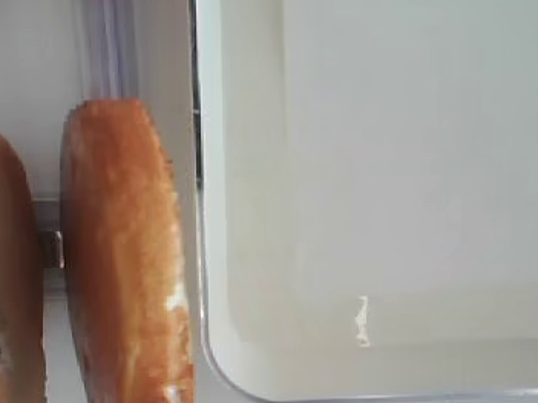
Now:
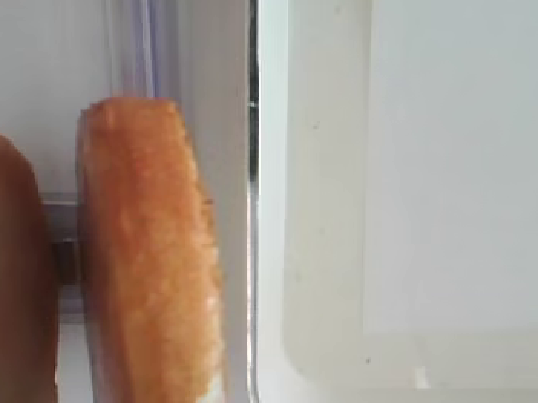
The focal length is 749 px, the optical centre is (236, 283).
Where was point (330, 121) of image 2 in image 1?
[257, 128]
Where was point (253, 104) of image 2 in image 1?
[197, 112]
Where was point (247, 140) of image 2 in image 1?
[193, 142]
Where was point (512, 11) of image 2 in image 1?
[389, 41]
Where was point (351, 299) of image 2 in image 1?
[283, 273]
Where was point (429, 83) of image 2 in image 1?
[331, 96]
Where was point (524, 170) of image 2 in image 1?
[409, 163]
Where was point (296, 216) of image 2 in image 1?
[235, 205]
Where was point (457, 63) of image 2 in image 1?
[351, 81]
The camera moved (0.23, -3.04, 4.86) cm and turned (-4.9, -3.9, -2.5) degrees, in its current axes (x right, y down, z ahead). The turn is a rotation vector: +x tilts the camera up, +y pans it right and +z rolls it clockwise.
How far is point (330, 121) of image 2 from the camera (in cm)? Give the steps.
Match in image 1: (257, 128)
Lens distortion: small
Without the rotation = (257, 128) rotated by (4.9, 3.9, 2.5) degrees = (318, 61)
Shift in y = 61 − 121 = -60 px
Pixels from centre = 61 − 283 = -222 px
Depth = (focal length × move down − pixels from centre × move ahead) / shift = (749 × (-3.04) − (-222) × 4.86) / (-60) = (-2276.96 − (-1078.92)) / (-60) = -1198.04 / (-60) = 20.0 cm
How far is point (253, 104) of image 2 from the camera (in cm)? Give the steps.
Match in image 1: (197, 112)
Lens distortion: small
Without the rotation = (197, 112) rotated by (4.9, 3.9, 2.5) degrees = (257, 43)
Shift in y = 43 − 104 = -61 px
Pixels from centre = 43 − 283 = -240 px
Depth = (focal length × move down − pixels from centre × move ahead) / shift = (749 × (-3.04) − (-240) × 4.86) / (-61) = (-2276.96 − (-1166.4)) / (-61) = -1110.56 / (-61) = 18.2 cm
